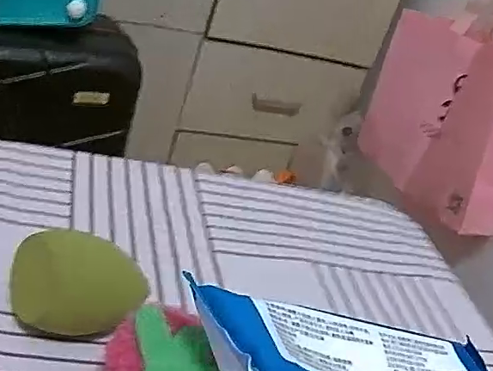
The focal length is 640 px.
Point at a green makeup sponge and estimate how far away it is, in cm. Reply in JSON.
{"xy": [74, 284], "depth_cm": 22.4}
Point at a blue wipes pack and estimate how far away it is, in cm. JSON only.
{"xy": [302, 357], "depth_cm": 17.9}
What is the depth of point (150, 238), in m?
0.310
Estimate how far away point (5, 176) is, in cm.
30.5
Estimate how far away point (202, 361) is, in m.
0.204
